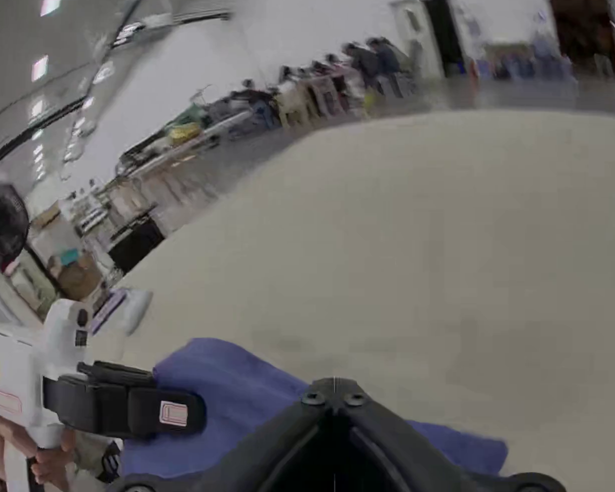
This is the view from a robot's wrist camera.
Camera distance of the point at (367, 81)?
From the viewpoint of this photo, the point at (367, 81) is 406 cm away.
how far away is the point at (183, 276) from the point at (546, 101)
In the real scene, the point at (546, 101) and the point at (183, 276) are separated by 516 cm, point to point.
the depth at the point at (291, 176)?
From where the picture was taken, the point at (291, 176) is about 105 cm away.
